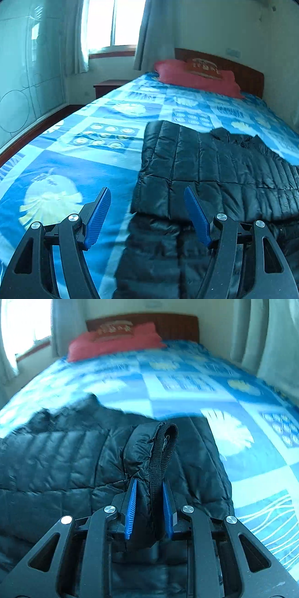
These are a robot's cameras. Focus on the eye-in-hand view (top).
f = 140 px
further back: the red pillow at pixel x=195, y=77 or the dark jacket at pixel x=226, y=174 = red pillow
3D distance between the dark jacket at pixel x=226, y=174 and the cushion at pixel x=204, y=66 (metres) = 1.219
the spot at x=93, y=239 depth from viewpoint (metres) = 0.066
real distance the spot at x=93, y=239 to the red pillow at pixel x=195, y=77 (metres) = 1.264
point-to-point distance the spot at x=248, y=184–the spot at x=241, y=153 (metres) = 0.086
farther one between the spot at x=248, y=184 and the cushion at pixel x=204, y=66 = cushion at pixel x=204, y=66
